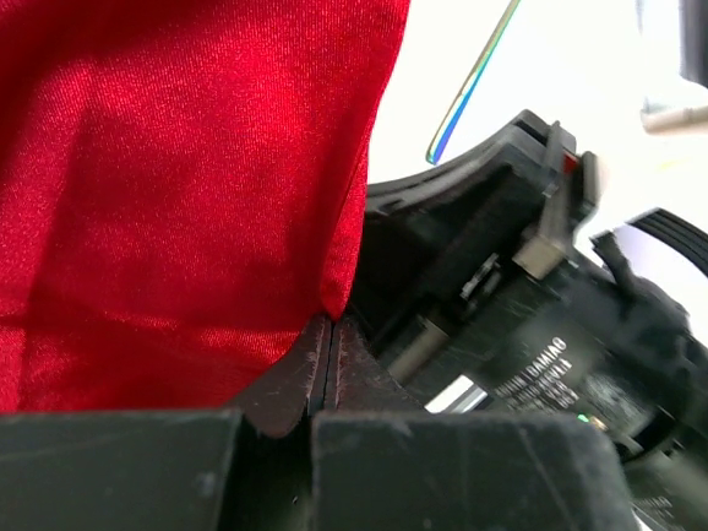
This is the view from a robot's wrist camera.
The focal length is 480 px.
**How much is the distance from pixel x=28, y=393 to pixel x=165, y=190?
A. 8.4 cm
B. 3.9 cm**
A

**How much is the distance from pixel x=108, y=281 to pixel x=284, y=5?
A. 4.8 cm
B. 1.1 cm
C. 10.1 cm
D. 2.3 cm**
C

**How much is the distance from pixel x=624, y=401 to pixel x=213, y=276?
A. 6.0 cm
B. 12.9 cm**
B

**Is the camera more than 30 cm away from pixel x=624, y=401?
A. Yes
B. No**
B

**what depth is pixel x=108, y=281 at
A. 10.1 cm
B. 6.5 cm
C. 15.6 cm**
C

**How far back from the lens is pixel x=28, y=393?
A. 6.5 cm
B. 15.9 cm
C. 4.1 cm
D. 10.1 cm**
B

